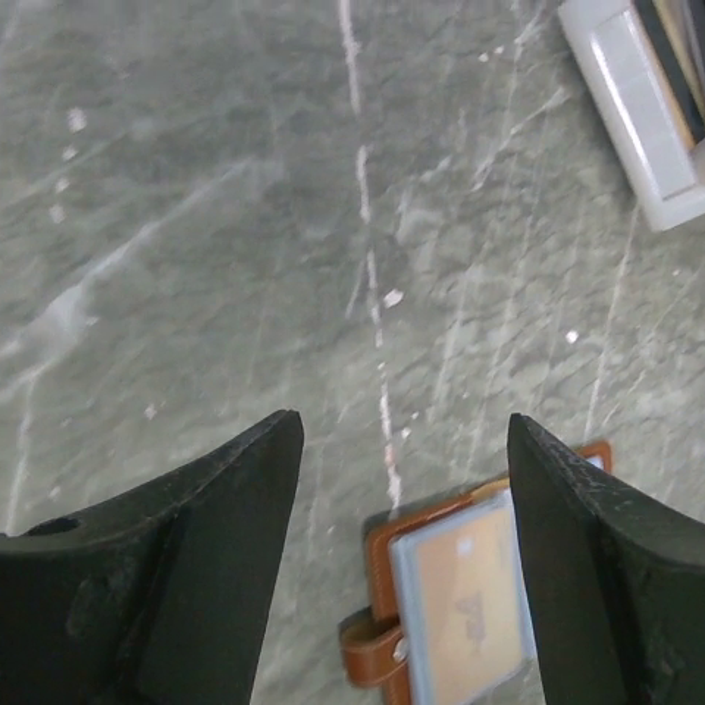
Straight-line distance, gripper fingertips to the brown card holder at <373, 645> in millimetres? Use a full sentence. The brown card holder at <373, 645> is located 141 millimetres from the end effector's fingertips.
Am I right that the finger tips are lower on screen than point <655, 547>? No.
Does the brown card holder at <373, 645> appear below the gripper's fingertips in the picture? Yes.
